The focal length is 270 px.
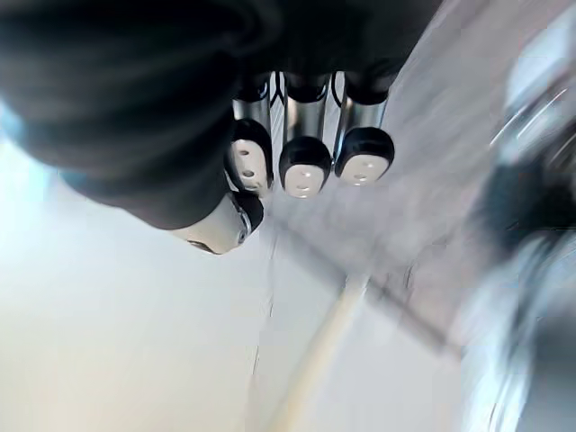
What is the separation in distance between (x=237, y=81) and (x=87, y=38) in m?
0.03

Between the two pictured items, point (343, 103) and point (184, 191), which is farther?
point (343, 103)

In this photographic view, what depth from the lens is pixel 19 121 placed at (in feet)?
0.18

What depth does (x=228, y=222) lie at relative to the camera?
11.3 centimetres

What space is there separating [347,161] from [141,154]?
0.07 meters

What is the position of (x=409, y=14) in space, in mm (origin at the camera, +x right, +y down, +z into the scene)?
(29, -48, 61)

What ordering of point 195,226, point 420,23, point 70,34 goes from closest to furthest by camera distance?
point 70,34 → point 420,23 → point 195,226

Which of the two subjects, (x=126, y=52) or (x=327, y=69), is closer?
(x=126, y=52)

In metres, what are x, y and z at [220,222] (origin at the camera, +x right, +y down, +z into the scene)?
(-0.024, -0.002, 0.109)

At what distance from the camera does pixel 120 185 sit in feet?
0.22

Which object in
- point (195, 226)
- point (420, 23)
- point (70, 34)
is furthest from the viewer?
point (195, 226)

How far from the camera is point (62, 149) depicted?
0.188ft

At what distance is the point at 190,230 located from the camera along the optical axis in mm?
101

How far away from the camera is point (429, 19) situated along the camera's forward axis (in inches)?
2.56

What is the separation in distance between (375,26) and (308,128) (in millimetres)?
57

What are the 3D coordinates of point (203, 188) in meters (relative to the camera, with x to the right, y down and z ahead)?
(-0.023, -0.011, 0.080)

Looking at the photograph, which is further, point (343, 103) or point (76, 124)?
point (343, 103)

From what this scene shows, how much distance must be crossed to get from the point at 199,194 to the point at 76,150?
31 millimetres

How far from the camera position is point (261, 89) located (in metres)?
0.10

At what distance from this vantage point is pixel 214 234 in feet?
0.37

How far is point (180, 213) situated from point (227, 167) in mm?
29

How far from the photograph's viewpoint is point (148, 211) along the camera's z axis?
0.271 ft

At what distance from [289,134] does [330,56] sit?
0.176 feet
